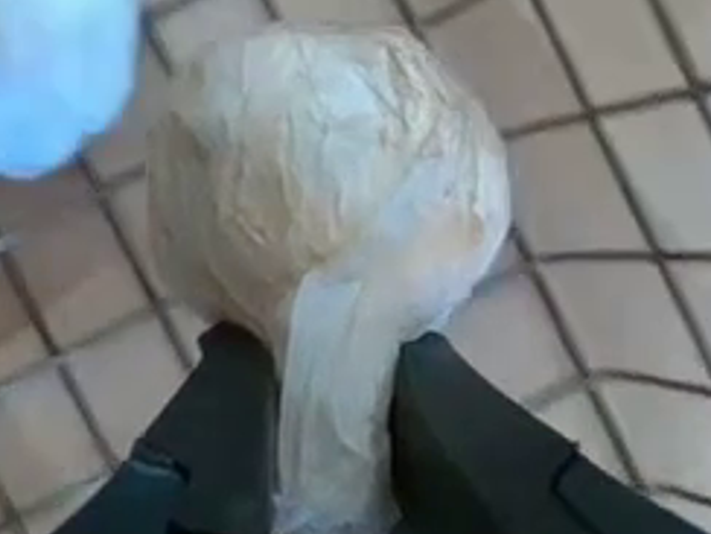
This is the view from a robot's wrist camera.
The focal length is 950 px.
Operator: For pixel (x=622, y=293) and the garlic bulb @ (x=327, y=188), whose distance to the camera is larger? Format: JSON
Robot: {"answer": "pixel (x=622, y=293)"}
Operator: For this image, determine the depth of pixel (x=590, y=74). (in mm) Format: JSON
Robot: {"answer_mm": 215}
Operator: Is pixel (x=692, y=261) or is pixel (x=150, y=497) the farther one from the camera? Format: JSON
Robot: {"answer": "pixel (x=692, y=261)"}
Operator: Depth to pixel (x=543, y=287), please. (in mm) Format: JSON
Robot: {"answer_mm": 220}
